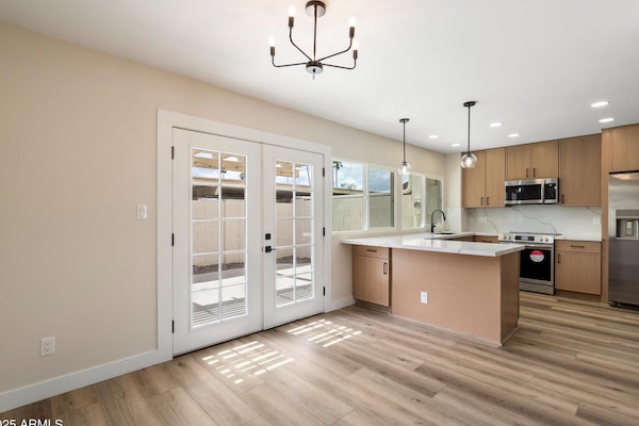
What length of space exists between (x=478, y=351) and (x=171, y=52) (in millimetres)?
3592

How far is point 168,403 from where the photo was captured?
2.15 m

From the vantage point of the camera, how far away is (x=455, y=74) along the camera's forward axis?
2.79 metres

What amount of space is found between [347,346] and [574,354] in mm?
2023

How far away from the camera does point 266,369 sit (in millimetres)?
2599

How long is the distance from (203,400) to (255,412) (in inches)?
15.4

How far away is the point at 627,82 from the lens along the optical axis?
2.88 metres

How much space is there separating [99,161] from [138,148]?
298 mm

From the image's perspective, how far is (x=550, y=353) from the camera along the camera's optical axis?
2826 mm

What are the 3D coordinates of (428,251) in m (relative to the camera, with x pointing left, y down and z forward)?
(-1.22, 0.43, 3.54)

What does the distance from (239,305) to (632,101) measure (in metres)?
4.63

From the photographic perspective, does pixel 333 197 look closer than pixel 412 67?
No

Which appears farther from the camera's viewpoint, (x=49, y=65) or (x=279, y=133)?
(x=279, y=133)

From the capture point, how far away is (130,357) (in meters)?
2.58

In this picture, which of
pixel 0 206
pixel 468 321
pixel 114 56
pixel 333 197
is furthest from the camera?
pixel 333 197

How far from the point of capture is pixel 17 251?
216 cm

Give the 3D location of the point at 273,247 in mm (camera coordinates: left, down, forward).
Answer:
(501, 378, 3514)

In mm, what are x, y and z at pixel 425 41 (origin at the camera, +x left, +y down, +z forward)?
(-754, -1220, 2284)

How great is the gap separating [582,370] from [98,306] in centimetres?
381

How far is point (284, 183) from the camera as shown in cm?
364

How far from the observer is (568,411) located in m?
1.99

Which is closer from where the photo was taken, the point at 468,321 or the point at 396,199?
the point at 468,321

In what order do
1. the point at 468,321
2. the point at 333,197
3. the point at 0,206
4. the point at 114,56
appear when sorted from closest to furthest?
the point at 0,206 → the point at 114,56 → the point at 468,321 → the point at 333,197
